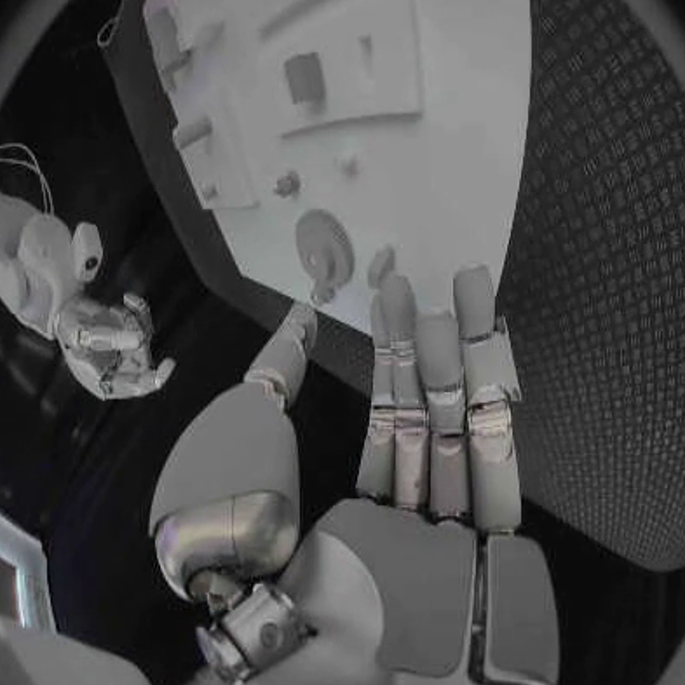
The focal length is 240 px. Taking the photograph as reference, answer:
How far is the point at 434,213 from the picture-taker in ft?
0.409

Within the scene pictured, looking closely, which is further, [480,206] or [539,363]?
[539,363]

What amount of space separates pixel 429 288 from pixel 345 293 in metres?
0.087

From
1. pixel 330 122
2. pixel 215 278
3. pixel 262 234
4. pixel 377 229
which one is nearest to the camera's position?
pixel 330 122

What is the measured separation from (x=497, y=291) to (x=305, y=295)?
20.4cm

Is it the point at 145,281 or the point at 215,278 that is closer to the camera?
the point at 215,278

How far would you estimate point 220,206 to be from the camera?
0.842 ft

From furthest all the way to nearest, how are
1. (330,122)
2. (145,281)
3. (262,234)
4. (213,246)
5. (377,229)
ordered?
(145,281)
(213,246)
(262,234)
(377,229)
(330,122)

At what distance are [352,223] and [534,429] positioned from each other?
0.204 meters

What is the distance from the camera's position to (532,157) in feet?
0.253

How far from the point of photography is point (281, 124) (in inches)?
5.67

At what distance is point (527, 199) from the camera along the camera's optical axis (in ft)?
0.293

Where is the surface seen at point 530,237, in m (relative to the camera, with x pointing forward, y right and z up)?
(0.098, 0.099, 0.047)

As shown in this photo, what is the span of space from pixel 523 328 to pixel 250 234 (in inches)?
11.64

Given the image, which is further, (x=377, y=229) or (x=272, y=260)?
(x=272, y=260)

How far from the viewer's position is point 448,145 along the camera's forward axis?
0.320 feet

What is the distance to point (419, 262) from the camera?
15.1cm

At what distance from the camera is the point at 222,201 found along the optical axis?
0.814ft

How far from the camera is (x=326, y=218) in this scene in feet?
0.571

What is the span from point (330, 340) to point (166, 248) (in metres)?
1.127

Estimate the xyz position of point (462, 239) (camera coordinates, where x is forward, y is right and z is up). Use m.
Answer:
(0.122, 0.069, 0.049)

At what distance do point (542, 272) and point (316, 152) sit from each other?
15.7cm

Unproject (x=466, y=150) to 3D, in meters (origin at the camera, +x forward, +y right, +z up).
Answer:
(0.094, 0.060, 0.077)
